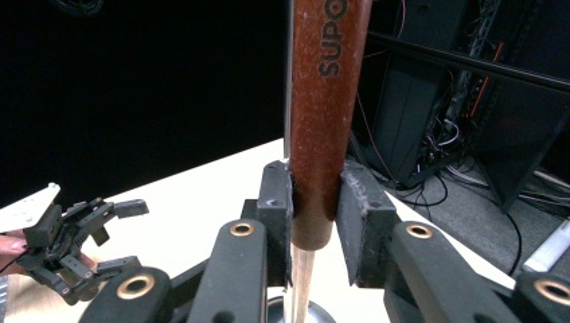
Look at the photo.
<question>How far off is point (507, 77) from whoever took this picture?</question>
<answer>0.824 meters</answer>
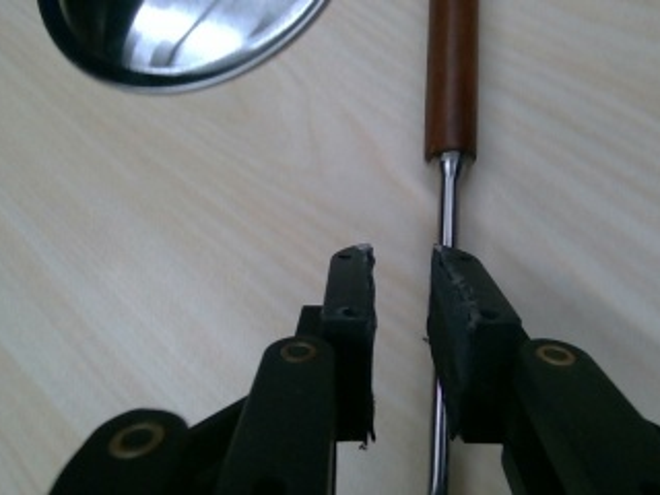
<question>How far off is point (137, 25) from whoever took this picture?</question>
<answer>0.197 meters</answer>
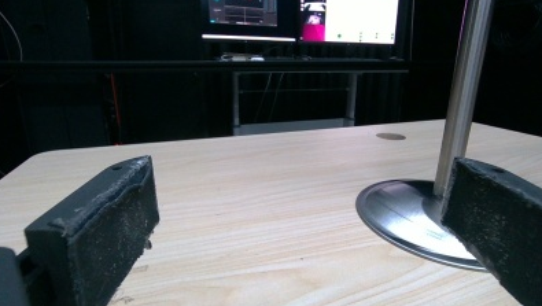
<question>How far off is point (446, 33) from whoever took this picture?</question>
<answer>1.312 meters</answer>
